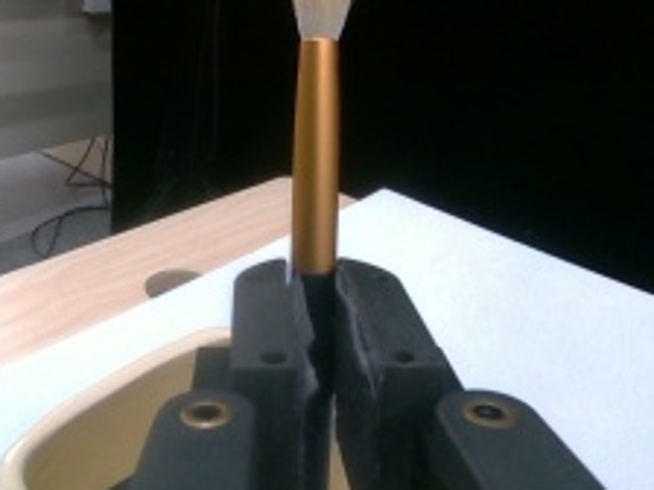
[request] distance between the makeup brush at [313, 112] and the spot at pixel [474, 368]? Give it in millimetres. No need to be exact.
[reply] 295
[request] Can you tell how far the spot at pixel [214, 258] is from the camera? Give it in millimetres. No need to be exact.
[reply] 456
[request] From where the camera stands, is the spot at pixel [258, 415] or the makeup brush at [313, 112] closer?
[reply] spot at pixel [258, 415]
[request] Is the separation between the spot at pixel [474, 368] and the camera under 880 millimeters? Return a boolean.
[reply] True
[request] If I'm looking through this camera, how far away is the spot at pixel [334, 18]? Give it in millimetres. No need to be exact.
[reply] 99
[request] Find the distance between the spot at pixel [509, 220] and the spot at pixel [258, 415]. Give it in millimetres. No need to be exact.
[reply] 1122
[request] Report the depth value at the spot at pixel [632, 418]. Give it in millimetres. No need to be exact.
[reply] 358
